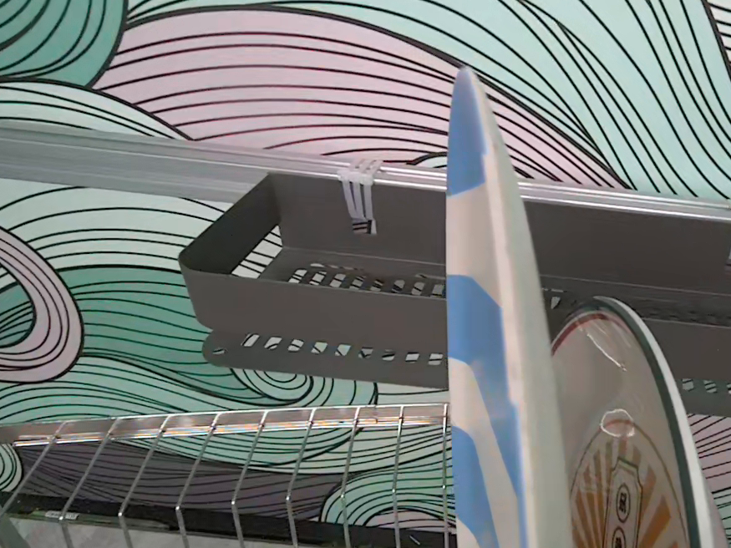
Estimate the true distance between the surface at (627, 50) and the surface at (564, 228). Roughly is fine. Say it as you would aloud.
=> Twelve centimetres.
Could you estimate how far the surface at (627, 50) is from the camera? Roughly is fine. Say it as you would aloud.
=> Thirty-four centimetres.
Which of the surface at (34, 172) or the surface at (723, 352) is the shorter distance from the camera?
=> The surface at (723, 352).
The surface at (296, 320): less than 70 centimetres from camera?
=> Yes.
Ranking the surface at (564, 228) and the surface at (281, 166) by distance from the camera, which comes out farther?
=> The surface at (281, 166).
What's the depth of the surface at (175, 283) in this frame? Roughly is fine. Say it as you would aloud.
=> Fifty-eight centimetres.
